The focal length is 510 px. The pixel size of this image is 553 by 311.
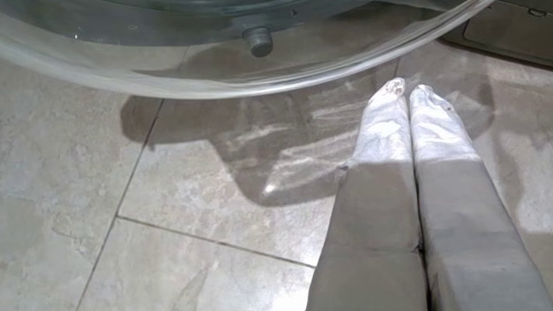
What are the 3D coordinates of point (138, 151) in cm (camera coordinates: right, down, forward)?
(-20.1, -0.7, 79.8)

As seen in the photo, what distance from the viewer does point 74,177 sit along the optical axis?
2.624 ft

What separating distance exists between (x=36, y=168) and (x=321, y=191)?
42.1 centimetres

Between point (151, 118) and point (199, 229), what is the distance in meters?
0.19

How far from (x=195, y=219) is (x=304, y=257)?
6.48 inches

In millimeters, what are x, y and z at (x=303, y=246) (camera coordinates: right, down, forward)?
(38, 126, 719)

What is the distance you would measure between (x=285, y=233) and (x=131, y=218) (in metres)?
0.22

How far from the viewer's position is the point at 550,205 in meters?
0.68

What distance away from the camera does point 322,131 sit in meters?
0.77

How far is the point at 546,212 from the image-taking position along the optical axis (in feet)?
2.23

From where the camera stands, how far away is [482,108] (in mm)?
741

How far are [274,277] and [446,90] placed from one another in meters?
0.38

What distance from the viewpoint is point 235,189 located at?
75.8 centimetres

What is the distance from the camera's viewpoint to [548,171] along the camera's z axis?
0.70 metres

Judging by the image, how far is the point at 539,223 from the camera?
67.7cm

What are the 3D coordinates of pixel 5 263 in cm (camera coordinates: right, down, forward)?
(-37.0, 14.9, 77.8)

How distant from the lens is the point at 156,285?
0.73 metres

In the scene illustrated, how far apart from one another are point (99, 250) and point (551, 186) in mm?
650
